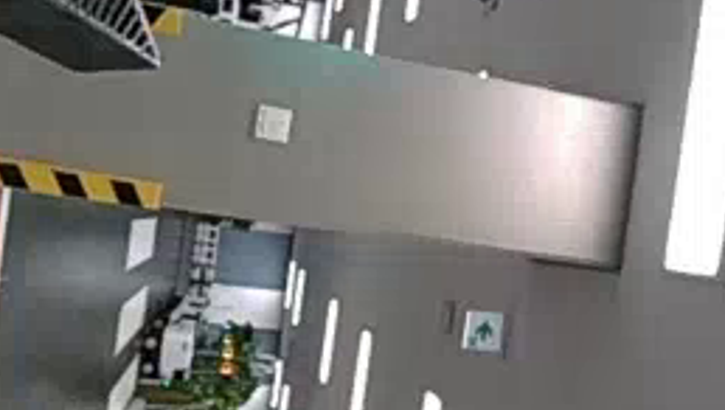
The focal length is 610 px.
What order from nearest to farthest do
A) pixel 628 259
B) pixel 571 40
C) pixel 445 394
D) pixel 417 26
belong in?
pixel 628 259 < pixel 571 40 < pixel 445 394 < pixel 417 26

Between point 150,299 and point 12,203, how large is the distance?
3285 mm

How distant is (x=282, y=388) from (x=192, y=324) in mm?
1206

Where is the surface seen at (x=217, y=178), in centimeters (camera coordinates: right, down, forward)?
(-51.4, -9.3, 219.7)

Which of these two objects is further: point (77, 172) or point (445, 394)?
point (445, 394)

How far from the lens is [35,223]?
310.9cm

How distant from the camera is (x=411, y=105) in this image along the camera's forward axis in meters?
2.352

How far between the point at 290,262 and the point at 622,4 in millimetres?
4788

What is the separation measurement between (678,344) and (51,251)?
3107 mm

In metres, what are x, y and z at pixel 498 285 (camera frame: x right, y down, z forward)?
(0.794, 0.469, 3.499)

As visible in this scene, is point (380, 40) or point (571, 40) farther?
point (380, 40)

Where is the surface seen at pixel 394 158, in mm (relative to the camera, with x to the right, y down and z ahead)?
(125, -174, 2330)

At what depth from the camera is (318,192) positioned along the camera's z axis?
7.442 ft

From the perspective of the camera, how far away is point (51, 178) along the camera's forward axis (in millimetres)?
2085

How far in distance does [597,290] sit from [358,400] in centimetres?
341.9

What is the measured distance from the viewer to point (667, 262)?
2.206 metres

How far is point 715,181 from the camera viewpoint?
6.761ft

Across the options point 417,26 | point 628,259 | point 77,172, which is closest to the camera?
point 77,172

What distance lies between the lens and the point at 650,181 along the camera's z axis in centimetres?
242.0

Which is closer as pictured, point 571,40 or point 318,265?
point 571,40

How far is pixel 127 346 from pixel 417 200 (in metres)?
3.975

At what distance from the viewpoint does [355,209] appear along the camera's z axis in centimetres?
229.3

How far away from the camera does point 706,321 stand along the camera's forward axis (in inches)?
79.54
